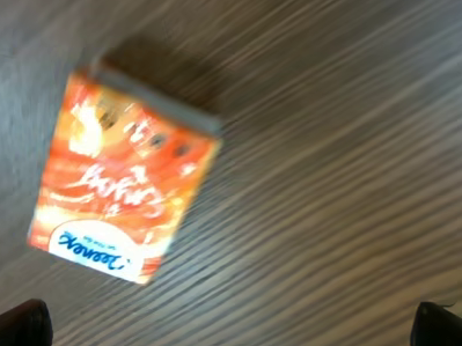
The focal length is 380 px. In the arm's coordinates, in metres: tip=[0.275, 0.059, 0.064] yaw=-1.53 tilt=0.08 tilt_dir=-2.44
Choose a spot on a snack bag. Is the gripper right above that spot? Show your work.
Snack bag: at (136, 145)
Where the gripper would land: (223, 176)
Gap right in the picture ≈ -0.029 m
Gap up in the picture ≈ 0.027 m
Picture right, in the arm's axes = (cos(yaw), sin(yaw)) = (cos(-1.53), sin(-1.53)) = (0.041, -0.999)
Picture up, in the arm's axes = (-sin(yaw), cos(yaw)) = (0.999, 0.041)
Move = gap right × picture right + gap up × picture up = -0.029 × (0.041, -0.999) + 0.027 × (0.999, 0.041) = (0.026, 0.030) m
New position = tip + move = (0.275, 0.059) + (0.026, 0.030) = (0.301, 0.089) m
Distance to move = √(0.026² + 0.030²) = 0.040 m
Lined up (within 0.02 m)? 0.040 ≥ 0.02, so no
